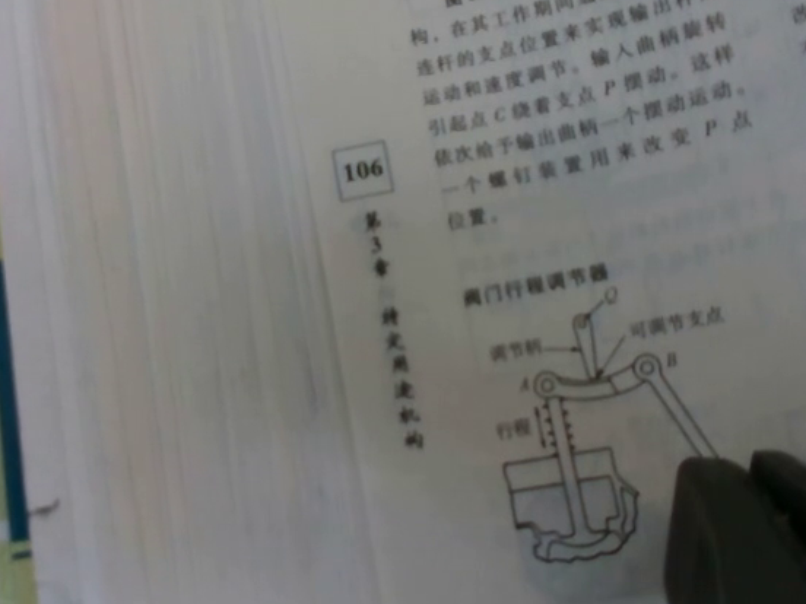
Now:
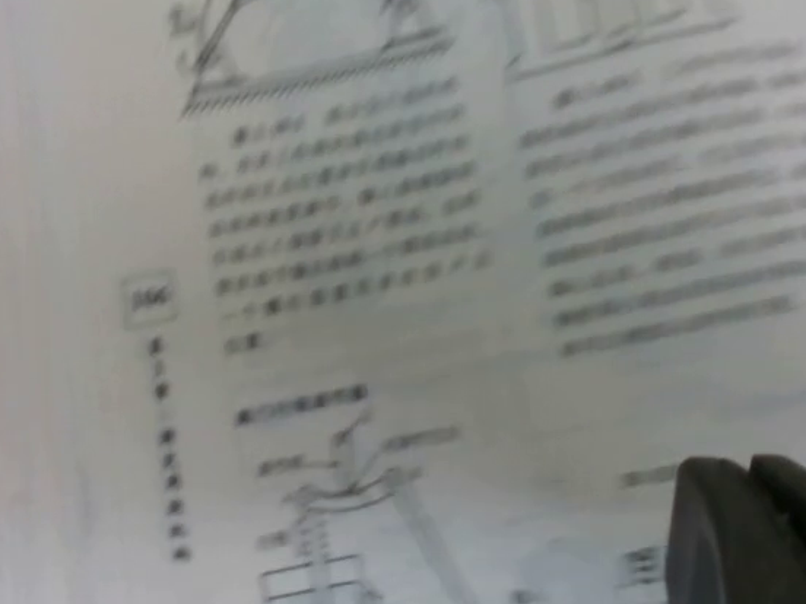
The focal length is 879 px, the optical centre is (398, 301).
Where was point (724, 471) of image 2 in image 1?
on the gripper
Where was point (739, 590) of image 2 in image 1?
on the gripper
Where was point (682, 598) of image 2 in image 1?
on the gripper
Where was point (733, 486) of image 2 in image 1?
on the gripper
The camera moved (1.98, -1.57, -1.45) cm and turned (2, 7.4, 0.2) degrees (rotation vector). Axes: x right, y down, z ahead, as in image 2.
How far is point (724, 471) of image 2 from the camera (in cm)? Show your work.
Match in image 1: it moves with the camera, so can't triangulate
Depth by eye ~ 10.5 cm
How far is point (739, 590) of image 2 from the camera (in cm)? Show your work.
Match in image 1: it moves with the camera, so can't triangulate
Depth by eye ~ 8.0 cm
